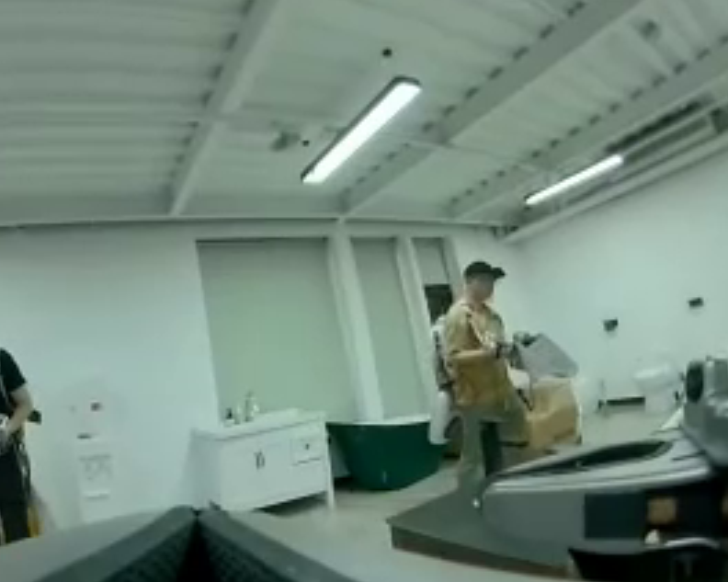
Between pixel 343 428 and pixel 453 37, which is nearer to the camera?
pixel 453 37

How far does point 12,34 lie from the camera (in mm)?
1267

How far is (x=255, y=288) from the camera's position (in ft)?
12.624

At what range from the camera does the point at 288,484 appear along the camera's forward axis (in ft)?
10.012

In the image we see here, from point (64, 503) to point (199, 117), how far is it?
2976 mm

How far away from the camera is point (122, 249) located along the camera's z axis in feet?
10.070

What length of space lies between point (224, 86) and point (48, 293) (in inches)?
82.90

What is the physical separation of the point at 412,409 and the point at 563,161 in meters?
3.000

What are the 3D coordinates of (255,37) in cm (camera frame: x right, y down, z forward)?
(-43.0, -121.5, 179.1)

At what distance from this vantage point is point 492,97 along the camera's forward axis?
9.997 feet

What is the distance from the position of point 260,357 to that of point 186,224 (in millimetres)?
1404

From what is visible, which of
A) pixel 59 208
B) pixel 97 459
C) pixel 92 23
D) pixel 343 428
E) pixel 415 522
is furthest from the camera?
pixel 343 428

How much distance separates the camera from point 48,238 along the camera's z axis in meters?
2.678

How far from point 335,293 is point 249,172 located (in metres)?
1.603

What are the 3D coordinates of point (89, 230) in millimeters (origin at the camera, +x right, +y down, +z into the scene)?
(-2216, -550, 2919)

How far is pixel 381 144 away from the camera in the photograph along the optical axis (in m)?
3.643

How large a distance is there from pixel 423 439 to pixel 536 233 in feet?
11.923

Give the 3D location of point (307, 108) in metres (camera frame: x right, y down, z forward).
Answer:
(-0.322, -1.233, 2.746)

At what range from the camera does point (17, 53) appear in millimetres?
1373

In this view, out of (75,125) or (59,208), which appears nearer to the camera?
(75,125)

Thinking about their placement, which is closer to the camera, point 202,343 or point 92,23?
point 92,23

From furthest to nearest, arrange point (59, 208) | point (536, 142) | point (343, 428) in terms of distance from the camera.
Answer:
point (536, 142) > point (343, 428) > point (59, 208)

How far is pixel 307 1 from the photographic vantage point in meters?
1.852
